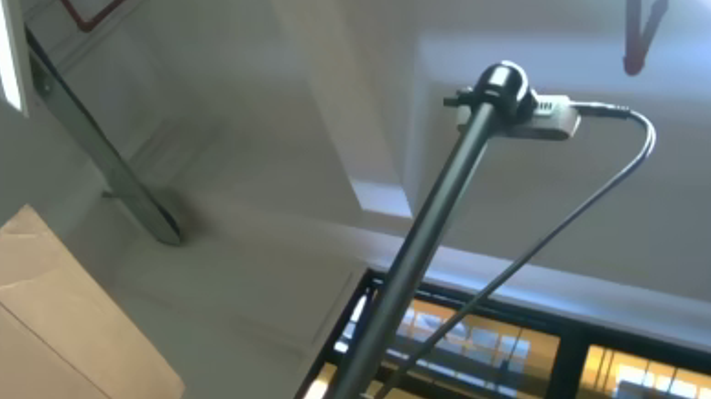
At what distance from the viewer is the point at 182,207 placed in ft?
13.82

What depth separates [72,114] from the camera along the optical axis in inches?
133.77

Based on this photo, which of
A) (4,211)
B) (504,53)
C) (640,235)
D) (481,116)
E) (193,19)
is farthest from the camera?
(4,211)

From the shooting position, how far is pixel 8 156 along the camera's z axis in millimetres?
3775

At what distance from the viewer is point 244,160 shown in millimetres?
4020

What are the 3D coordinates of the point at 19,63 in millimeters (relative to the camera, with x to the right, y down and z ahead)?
(-1714, -701, 2896)

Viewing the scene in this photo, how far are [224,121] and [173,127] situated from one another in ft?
1.86

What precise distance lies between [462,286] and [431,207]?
3.04 meters

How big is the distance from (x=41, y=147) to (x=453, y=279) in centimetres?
290.8

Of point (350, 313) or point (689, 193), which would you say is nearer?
point (689, 193)

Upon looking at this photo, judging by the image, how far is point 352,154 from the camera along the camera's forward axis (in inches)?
115.64

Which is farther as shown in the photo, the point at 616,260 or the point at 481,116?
the point at 616,260

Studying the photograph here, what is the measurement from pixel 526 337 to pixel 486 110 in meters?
2.96

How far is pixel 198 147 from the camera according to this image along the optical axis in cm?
430.4

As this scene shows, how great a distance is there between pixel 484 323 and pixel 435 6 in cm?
169.2

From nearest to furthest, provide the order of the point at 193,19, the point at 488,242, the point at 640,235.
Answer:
the point at 640,235, the point at 488,242, the point at 193,19

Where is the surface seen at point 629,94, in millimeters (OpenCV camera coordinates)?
(1008, -388, 2345)

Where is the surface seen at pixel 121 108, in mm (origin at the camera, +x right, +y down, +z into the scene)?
(-1600, -623, 3959)

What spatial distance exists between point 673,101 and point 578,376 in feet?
4.50

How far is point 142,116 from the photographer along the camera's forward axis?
4099 mm

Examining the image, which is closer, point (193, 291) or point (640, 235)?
point (640, 235)

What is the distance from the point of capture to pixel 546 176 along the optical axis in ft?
9.28

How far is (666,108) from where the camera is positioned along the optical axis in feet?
7.56
